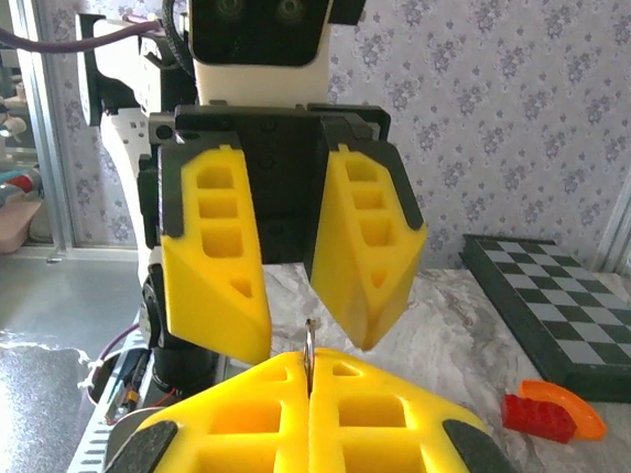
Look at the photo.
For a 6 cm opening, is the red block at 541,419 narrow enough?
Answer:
Yes
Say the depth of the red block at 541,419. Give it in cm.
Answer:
Roughly 45.4 cm
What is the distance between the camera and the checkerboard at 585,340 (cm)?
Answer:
Roughly 54.3 cm
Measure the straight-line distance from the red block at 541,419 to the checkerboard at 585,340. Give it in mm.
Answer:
Roughly 150 mm
